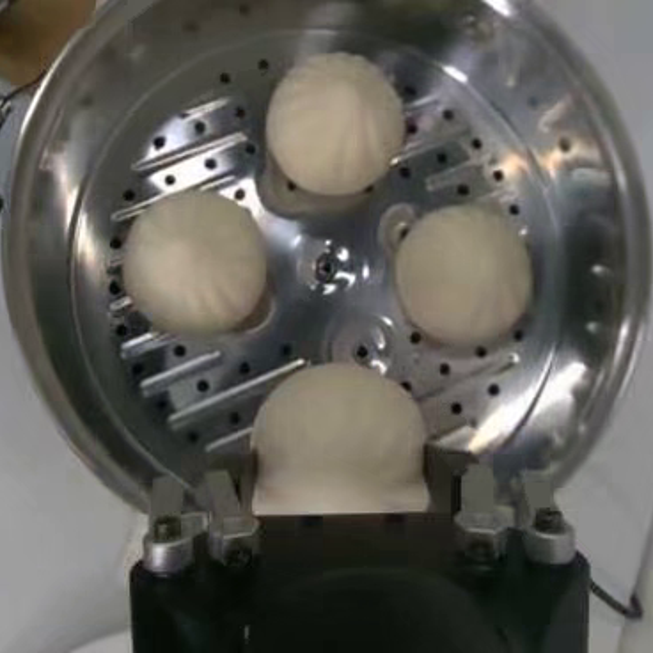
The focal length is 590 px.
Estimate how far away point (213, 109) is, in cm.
33.2
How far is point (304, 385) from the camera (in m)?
0.241
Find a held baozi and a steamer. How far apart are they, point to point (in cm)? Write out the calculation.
Held baozi: pixel (338, 440), depth ≈ 23.1 cm
Steamer: pixel (609, 213), depth ≈ 29.3 cm
Offset in the image plane ≈ 17.2 cm
Depth offset = 29.3 - 23.1 = 6.2 cm
Distance = √(offset in the image plane² + depth offset²) = √(17.2² + 6.2²) = 18.3 cm
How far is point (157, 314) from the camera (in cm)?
28.8
